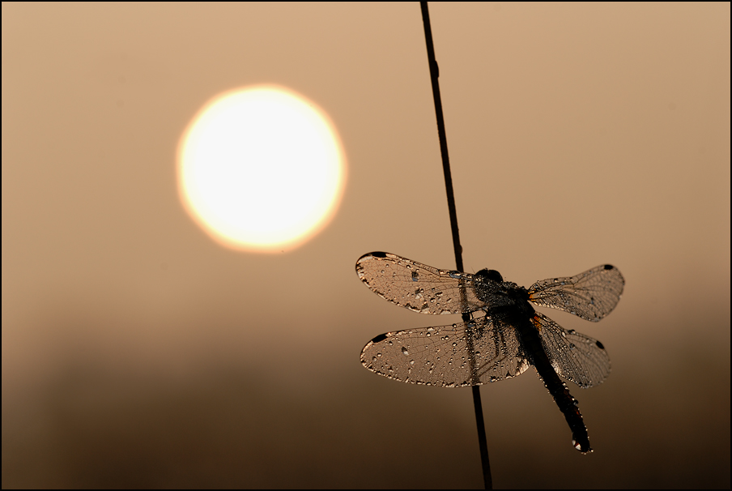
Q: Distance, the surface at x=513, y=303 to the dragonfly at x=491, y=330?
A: 0.6 cm
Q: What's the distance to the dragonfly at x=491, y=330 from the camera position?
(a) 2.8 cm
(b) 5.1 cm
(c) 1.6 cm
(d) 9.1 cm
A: d
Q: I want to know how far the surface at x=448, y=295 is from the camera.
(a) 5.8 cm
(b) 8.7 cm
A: b
